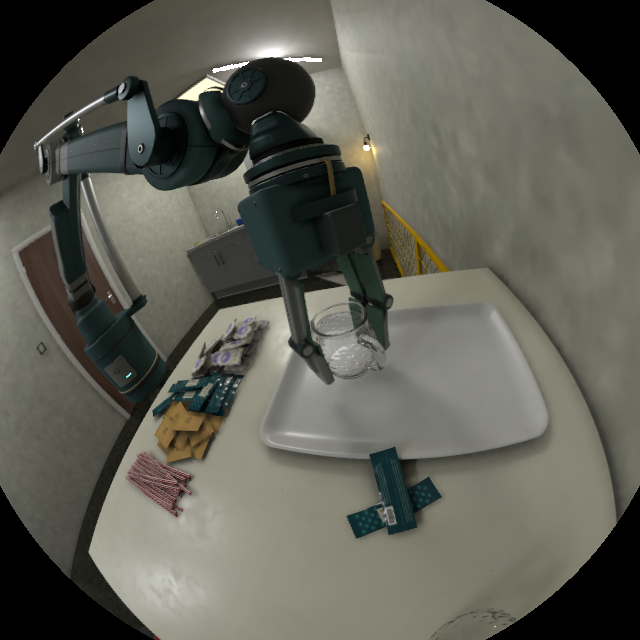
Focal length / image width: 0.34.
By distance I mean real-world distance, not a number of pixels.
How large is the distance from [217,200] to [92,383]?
9.515 ft

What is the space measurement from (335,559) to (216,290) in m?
3.356

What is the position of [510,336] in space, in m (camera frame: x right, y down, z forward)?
(0.296, 0.026, 0.245)

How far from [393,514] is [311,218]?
0.907 feet

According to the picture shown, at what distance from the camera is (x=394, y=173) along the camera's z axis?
1.279 m

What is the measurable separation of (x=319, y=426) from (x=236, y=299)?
2909 millimetres

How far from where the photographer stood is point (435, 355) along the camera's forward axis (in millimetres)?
289

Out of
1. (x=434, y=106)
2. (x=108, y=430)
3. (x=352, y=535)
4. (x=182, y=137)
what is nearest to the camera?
(x=182, y=137)

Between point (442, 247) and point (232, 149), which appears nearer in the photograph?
point (232, 149)

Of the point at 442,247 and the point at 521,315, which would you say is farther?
the point at 442,247

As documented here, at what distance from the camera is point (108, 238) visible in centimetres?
53.9

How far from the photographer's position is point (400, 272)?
2.180 metres

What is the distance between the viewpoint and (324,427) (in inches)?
9.96

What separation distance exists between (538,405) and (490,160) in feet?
1.519

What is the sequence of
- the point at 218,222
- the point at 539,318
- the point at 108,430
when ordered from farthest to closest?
1. the point at 218,222
2. the point at 108,430
3. the point at 539,318

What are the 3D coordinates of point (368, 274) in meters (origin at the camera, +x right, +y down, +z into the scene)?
(0.054, -0.050, 0.233)

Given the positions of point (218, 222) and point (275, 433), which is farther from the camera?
point (218, 222)

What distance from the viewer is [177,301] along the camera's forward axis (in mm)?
2442

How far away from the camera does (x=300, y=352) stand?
223 mm

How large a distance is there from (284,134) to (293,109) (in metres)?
0.031

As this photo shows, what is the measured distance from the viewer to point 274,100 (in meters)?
0.099

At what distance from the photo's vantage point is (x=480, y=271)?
0.425 m

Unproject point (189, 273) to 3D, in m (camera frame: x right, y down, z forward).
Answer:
(-1.876, -0.668, 2.685)
